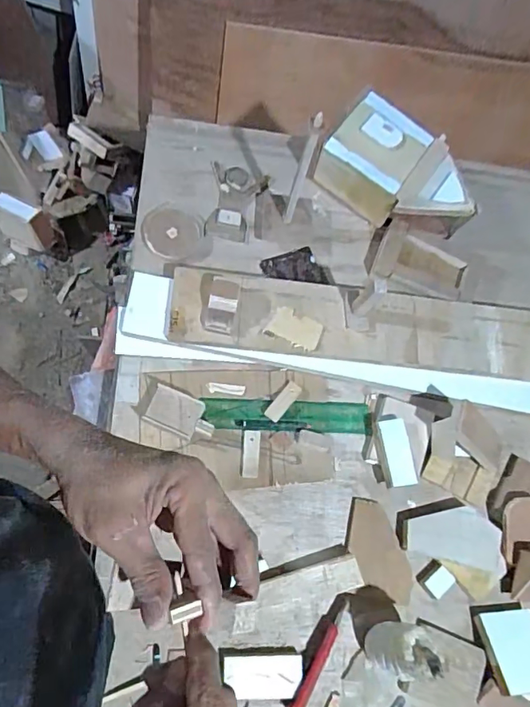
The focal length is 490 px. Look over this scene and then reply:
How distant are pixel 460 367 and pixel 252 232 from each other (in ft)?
1.263

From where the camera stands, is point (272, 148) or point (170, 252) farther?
point (272, 148)

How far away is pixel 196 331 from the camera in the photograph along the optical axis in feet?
2.321

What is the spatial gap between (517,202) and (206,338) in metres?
0.613

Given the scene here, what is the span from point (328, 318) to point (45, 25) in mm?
1218

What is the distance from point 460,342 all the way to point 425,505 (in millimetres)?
252

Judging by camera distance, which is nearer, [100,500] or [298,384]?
[100,500]

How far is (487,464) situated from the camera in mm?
725

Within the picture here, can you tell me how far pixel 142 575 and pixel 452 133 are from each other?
1466mm

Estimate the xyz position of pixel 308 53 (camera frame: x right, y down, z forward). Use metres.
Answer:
(0.087, -0.636, 1.220)

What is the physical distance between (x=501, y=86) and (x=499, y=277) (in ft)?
2.439

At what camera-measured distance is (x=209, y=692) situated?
215 mm

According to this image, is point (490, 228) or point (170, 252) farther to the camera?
point (490, 228)

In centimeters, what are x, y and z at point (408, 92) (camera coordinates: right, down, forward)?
(34.2, -61.6, 136.3)

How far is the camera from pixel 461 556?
2.180 ft

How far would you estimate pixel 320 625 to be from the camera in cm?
62.2

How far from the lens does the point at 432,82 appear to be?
1.354 m

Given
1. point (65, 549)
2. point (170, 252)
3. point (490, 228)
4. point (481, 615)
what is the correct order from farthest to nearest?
point (490, 228) > point (170, 252) > point (481, 615) > point (65, 549)

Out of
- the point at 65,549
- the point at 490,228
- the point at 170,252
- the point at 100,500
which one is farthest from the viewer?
the point at 490,228

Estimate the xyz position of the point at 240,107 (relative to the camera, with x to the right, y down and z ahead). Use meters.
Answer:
(-0.065, -0.552, 1.262)

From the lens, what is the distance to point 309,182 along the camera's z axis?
876 mm

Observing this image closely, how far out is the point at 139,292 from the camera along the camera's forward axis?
28.79 inches

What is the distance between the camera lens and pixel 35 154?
1.414m
